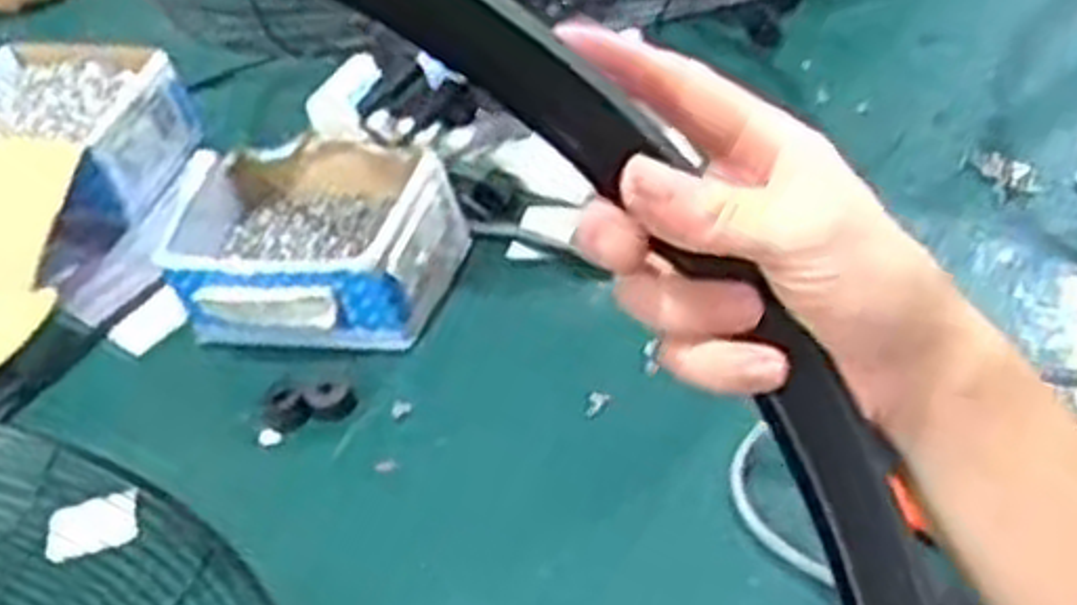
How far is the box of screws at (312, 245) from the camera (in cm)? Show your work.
Opposite edges: (157, 251), (469, 251)
True size ~ 19.2 cm
Apparent size = 469 - 157 = 312 px
Focal length ~ 1380 px
Distance = focal length * true size / apparent size = 1380 * 19.2 / 312 = 84.9 cm
